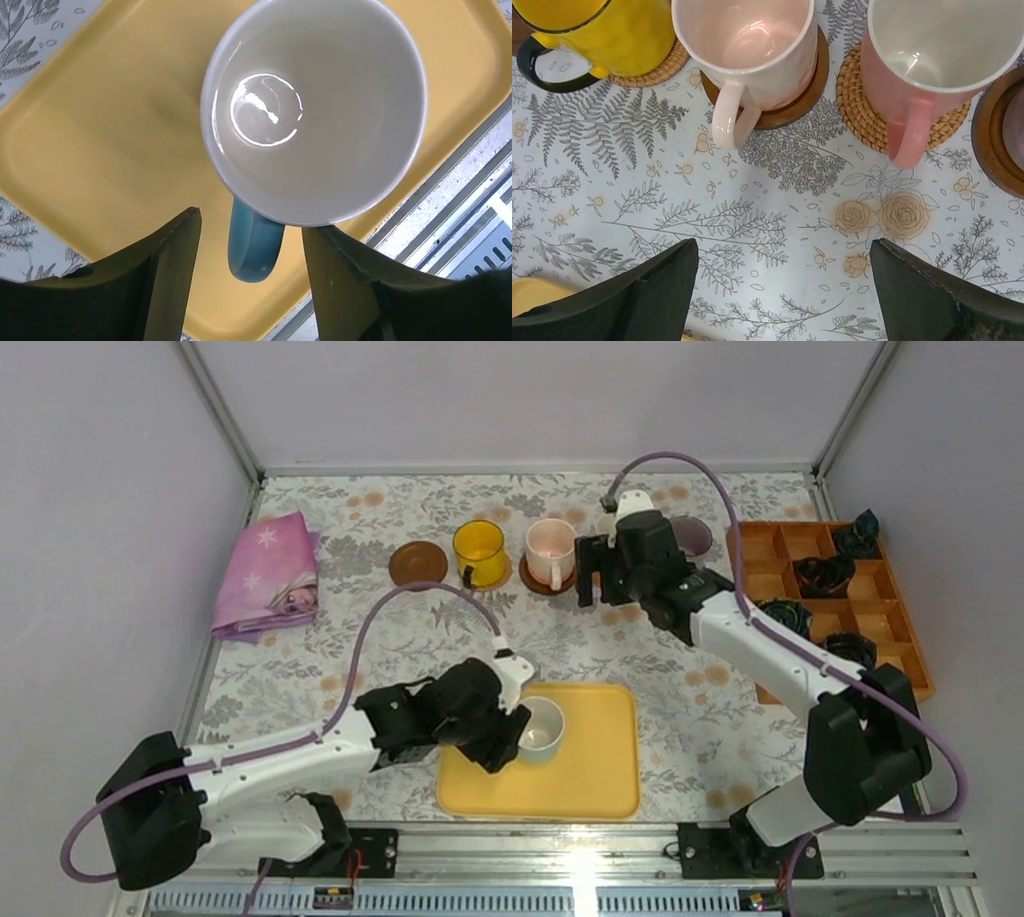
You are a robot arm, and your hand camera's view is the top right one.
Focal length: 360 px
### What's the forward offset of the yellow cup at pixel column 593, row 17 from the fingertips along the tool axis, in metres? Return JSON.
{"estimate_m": 0.151}

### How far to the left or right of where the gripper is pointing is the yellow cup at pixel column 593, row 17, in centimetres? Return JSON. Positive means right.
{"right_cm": -12.3}

